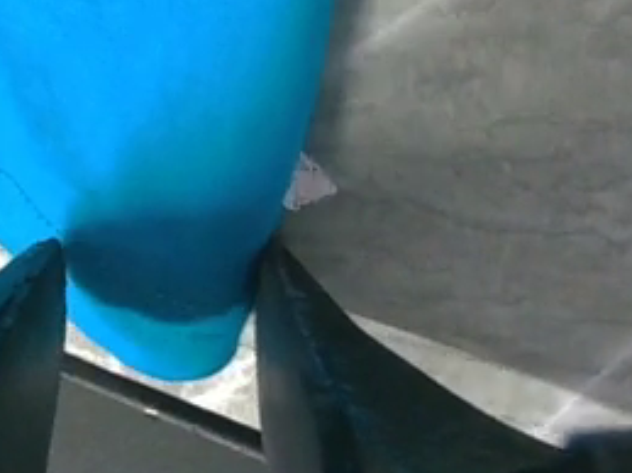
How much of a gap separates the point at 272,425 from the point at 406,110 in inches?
1.68

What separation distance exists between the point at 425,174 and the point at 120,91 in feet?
0.14

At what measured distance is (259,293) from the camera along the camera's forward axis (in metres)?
0.15

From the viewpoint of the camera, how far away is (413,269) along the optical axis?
137 mm

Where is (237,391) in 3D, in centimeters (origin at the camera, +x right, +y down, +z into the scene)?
(-1.5, 2.9, 18.5)

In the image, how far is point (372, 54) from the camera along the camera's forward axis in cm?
11.3

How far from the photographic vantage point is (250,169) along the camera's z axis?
127 millimetres

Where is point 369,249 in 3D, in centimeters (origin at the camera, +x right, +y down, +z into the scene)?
(0.7, 0.2, 13.8)

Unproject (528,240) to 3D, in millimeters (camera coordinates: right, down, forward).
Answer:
(26, 0, 123)

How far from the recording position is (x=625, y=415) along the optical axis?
5.47 inches

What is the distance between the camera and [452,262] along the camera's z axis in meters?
0.13

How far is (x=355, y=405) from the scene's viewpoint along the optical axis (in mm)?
87

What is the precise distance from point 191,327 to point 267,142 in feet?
0.14

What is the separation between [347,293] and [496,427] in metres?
0.07

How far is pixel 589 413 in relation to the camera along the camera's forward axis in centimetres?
14.2

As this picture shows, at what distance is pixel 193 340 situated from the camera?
0.514ft
